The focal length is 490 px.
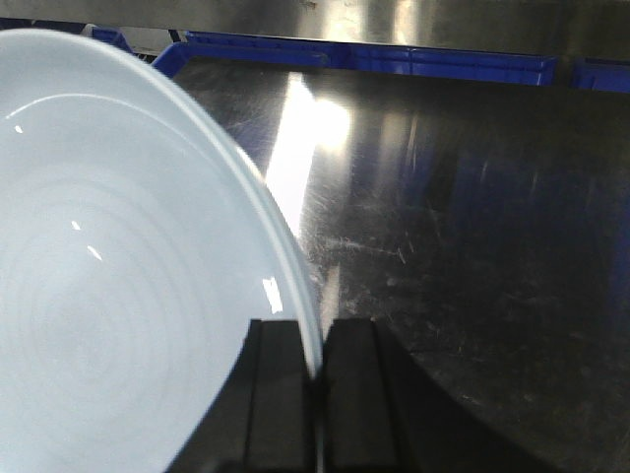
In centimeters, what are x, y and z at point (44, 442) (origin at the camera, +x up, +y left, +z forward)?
(-6.9, 8.4, 15.4)

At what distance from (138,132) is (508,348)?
292mm

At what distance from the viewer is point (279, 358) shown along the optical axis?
0.311 ft

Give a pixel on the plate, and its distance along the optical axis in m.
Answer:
(119,277), 0.147 m

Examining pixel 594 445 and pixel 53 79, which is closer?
pixel 53 79

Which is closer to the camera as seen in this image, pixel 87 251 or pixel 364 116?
pixel 87 251

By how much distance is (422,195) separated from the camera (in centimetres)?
44.2

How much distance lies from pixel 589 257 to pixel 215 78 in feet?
1.59

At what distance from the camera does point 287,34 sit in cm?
53.6

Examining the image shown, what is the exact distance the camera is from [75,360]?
0.504 ft

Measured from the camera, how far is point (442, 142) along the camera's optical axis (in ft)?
1.58

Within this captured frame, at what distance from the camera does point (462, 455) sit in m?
0.07

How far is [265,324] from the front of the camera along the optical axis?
0.349ft

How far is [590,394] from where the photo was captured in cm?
30.7

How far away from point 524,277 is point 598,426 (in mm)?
108

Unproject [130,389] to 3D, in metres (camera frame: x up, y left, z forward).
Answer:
(-0.050, 0.054, 0.146)

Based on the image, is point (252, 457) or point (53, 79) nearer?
point (252, 457)

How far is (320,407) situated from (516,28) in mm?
448
